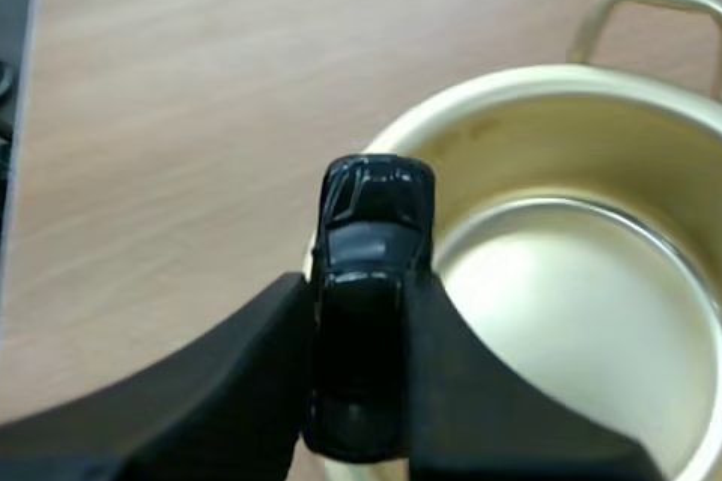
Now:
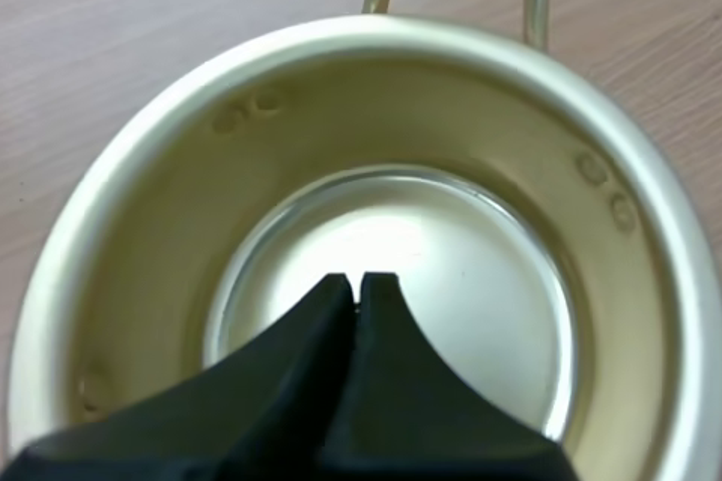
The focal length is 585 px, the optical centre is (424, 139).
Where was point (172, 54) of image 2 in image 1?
[370, 79]
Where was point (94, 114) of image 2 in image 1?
[304, 125]
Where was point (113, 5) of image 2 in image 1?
[321, 31]
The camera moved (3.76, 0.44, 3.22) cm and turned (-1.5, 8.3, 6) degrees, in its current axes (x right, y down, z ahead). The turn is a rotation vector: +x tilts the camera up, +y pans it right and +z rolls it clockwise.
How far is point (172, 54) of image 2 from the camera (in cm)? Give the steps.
In image 1: (370, 79)
Lens distortion: small
Corrected for the turn = (370, 79) rotated by (1.5, -8.3, -6) degrees = (276, 72)
Disparity in x = 276 − 172 = 104 px
Pixels from centre = 276 − 424 = -148 px
Depth = (focal length × move right − pixels from centre × move ahead) ÷ disparity = (585 × 3.76 − (-148) × 3.22) ÷ 104 = (2199.6 − (-476.56)) ÷ 104 = 2676.16 ÷ 104 = 25.7 cm
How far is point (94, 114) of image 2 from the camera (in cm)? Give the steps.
In image 1: (304, 125)
Lens distortion: small
Corrected for the turn = (304, 125) rotated by (1.5, -8.3, -6) degrees = (211, 126)
Disparity in x = 211 − 94 = 117 px
Pixels from centre = 211 − 424 = -213 px
Depth = (focal length × move right − pixels from centre × move ahead) ÷ disparity = (585 × 3.76 − (-213) × 3.22) ÷ 117 = (2199.6 − (-685.86)) ÷ 117 = 2885.46 ÷ 117 = 24.7 cm
